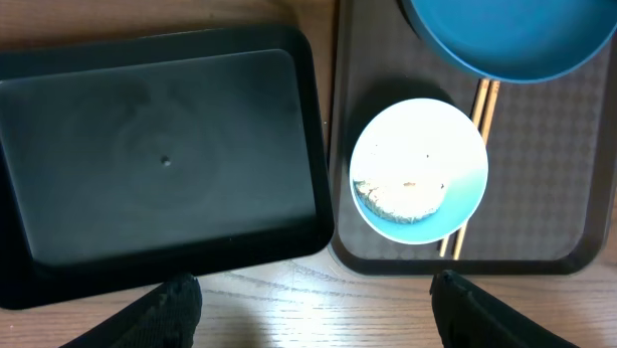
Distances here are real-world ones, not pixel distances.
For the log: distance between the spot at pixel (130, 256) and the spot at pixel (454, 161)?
roughly 30.7 cm
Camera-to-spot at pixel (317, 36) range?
roughly 29.3 cm
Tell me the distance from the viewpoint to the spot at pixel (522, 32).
roughly 29.9 cm
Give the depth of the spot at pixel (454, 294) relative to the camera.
roughly 8.3 cm
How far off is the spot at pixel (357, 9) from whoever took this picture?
roughly 29.4 cm
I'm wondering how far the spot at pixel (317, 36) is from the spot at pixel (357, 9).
roughly 4.5 cm
